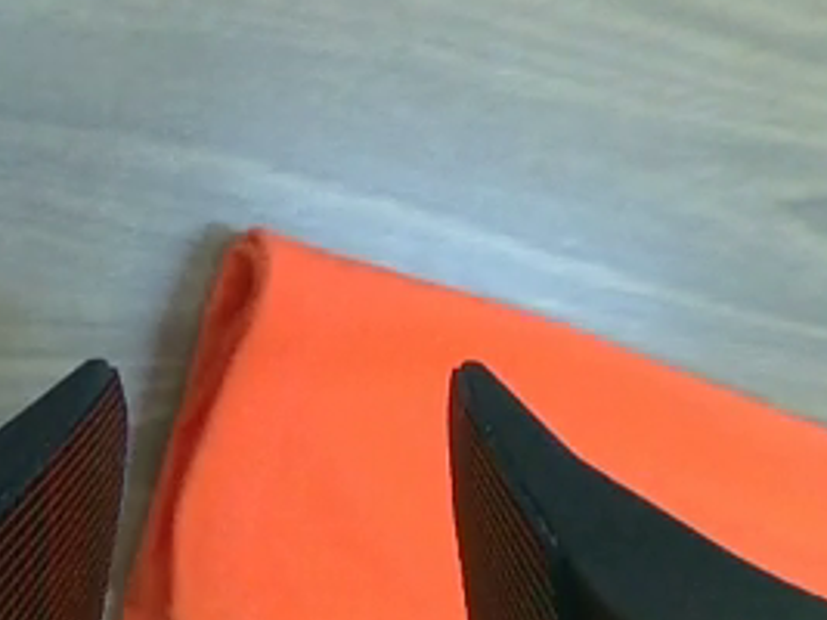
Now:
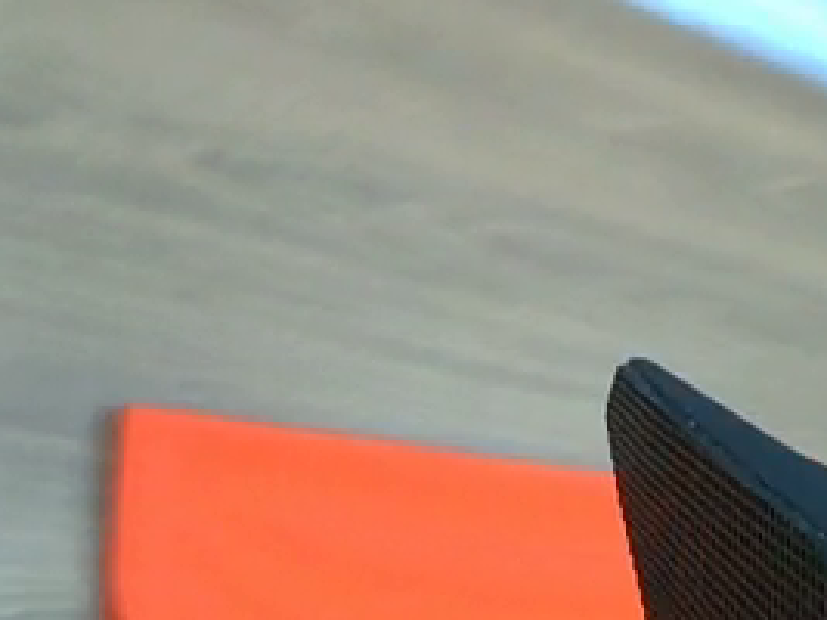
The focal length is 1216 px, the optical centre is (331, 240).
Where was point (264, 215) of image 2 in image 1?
out of view
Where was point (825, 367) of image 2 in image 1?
out of view
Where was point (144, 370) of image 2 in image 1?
[341, 28]
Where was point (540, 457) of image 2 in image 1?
out of view
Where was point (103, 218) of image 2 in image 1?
out of view
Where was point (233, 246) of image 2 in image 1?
out of view
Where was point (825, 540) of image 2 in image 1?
on the gripper
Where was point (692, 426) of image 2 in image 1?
on the gripper
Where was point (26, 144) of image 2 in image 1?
out of view
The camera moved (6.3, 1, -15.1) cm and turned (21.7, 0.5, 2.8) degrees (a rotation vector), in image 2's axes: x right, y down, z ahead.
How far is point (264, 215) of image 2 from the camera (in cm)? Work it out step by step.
Match in image 1: out of view, so can't triangulate
Depth: about 44.4 cm
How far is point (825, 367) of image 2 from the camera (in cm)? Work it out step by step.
Match in image 1: out of view, so can't triangulate
Depth: about 54.4 cm
